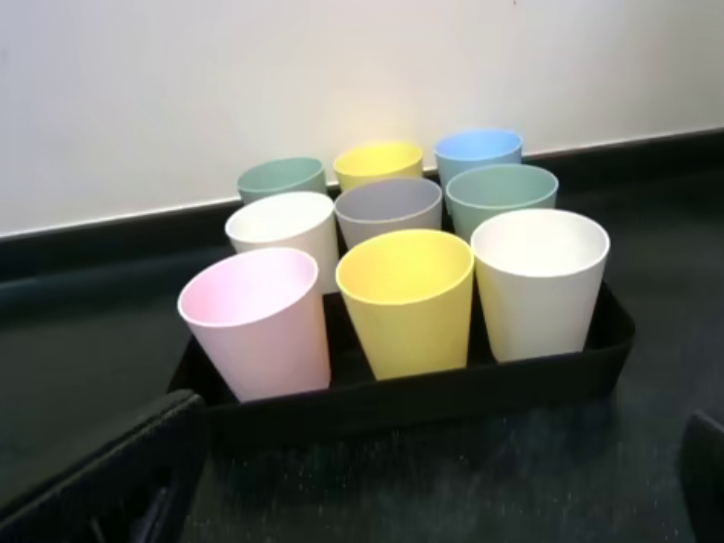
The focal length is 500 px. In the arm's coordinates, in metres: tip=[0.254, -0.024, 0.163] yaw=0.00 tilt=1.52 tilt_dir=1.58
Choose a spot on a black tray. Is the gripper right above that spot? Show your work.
Black tray: at (399, 402)
Spot straight below the gripper: below the picture
Error right in the picture ~ -0.031 m
Error up in the picture ~ 0.132 m
Picture right, in the arm's axes = (cos(yaw), sin(yaw)) = (cos(0.00), sin(0.00)) = (1.000, 0.000)
Picture up, in the arm's axes = (-sin(yaw), cos(yaw)) = (0.000, 1.000)
Move = error right * picture right + error up * picture up = -0.031 * (1.000, 0.000) + 0.132 * (0.000, 1.000) = (-0.031, 0.132) m
Target = tip + move = (0.254, -0.024) + (-0.031, 0.132) = (0.223, 0.108) m
Distance to move = sqrt((-0.031)**2 + 0.132**2) = 0.136 m
Lined up (within 0.02 m)? 0.136 >= 0.02, so no
